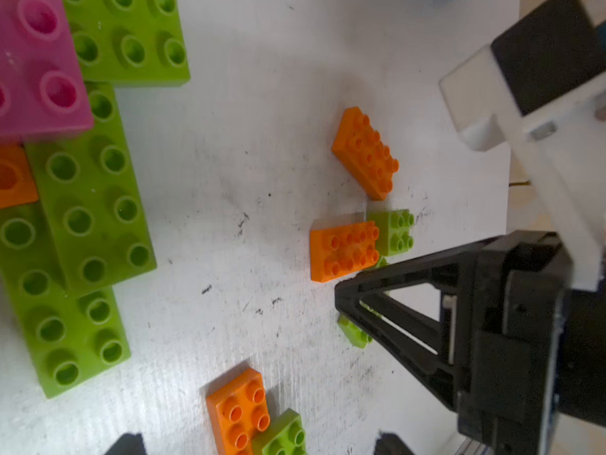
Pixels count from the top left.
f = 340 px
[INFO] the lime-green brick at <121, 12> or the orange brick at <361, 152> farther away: The orange brick.
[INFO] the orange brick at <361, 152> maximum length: 0.061 m.
